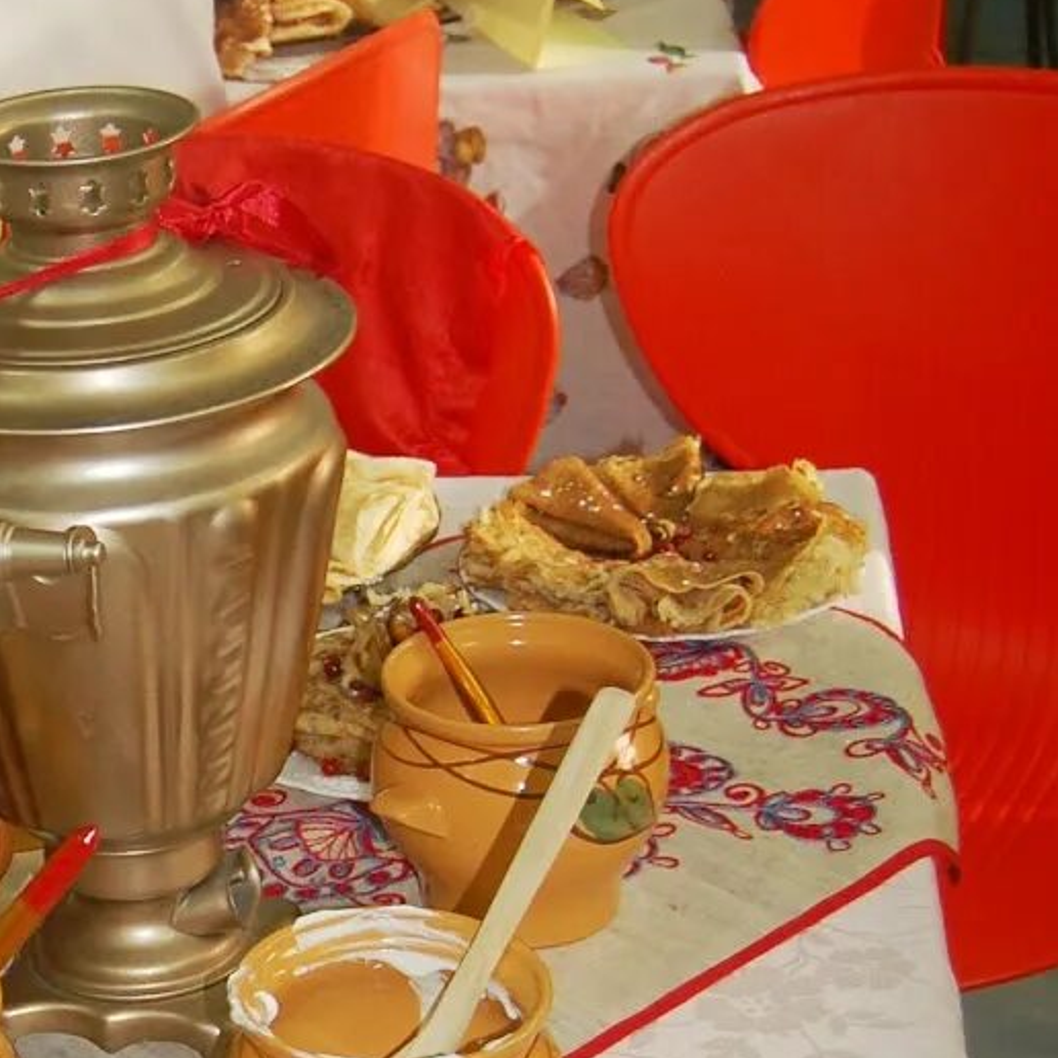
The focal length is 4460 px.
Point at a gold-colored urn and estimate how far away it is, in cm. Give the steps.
Pixel: (128, 544)
Opposite edges: (109, 93), (154, 1036)
Apparent span = √((154 − 109)² + (1036 − 93)²) = 944 px
Physical span ≈ 40.0 cm
Distance from the camera = focal length × physical span ÷ apparent span = 4460 × 40.0 ÷ 944 = 189.0 cm
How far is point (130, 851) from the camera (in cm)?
198.9
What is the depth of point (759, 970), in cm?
201.5
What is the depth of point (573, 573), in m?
2.31
